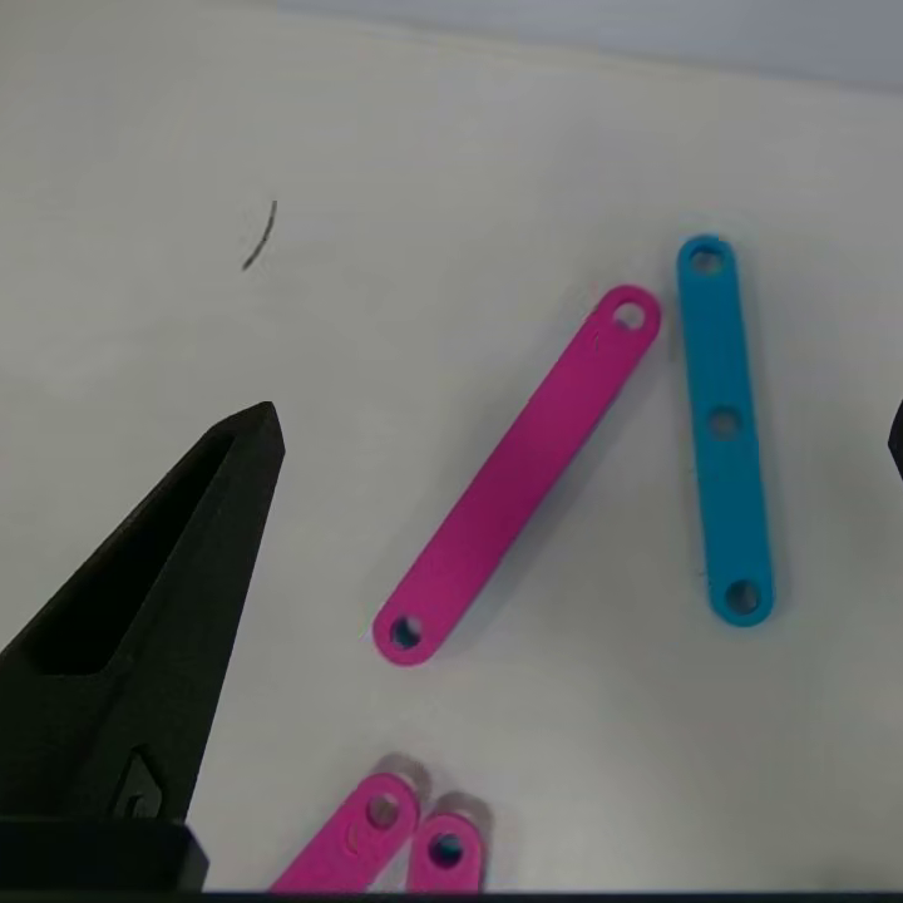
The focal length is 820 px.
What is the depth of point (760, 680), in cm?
22.9
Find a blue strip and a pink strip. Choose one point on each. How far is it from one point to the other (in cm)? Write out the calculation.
Blue strip: at (710, 286), depth ~ 24.5 cm
Pink strip: at (448, 575), depth ~ 23.1 cm
Gap in the image plane ~ 11.5 cm
Depth gap = 24.5 - 23.1 = 1.4 cm
Straight-line distance = sqrt(gap in the image plane**2 + depth gap**2) = sqrt(11.5**2 + 1.4**2) = 11.6 cm
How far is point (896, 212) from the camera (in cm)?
25.3
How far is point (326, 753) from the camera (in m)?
0.238
